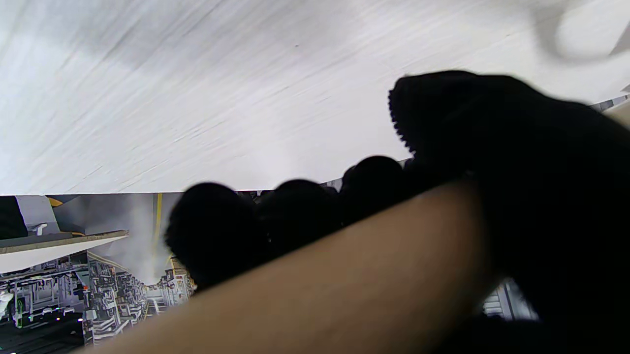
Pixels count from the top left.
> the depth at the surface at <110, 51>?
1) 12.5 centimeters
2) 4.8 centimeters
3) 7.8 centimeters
1
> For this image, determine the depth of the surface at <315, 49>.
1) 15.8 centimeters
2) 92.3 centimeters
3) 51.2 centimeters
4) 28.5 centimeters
1
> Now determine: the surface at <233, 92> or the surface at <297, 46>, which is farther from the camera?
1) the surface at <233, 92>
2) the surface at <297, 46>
1
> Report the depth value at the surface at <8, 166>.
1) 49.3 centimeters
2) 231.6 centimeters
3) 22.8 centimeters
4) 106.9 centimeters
3
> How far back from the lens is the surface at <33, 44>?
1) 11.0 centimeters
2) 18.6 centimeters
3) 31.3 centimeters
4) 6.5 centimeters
1
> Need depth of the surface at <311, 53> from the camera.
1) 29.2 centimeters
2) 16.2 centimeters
2
